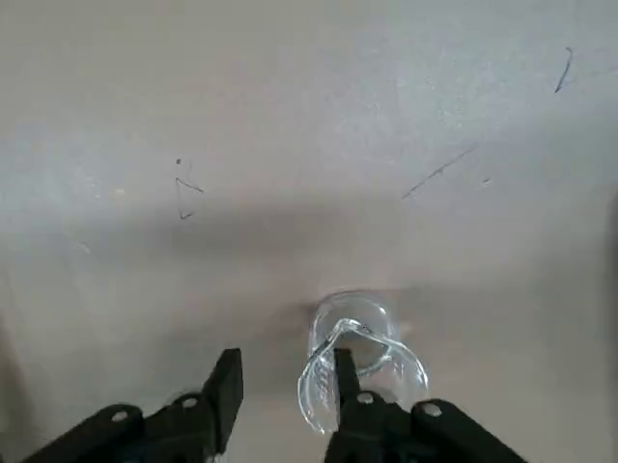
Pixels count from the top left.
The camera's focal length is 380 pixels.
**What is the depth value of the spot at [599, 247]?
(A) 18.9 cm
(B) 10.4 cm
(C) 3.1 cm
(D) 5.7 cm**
(A)

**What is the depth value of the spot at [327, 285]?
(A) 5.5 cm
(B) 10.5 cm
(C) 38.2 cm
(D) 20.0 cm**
(D)

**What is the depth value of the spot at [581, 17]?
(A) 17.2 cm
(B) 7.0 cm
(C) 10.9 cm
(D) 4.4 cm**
(A)

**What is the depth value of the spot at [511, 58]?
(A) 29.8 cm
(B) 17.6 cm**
(B)

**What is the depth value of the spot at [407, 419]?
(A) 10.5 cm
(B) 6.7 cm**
(A)

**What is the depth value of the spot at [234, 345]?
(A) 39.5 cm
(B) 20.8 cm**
(B)

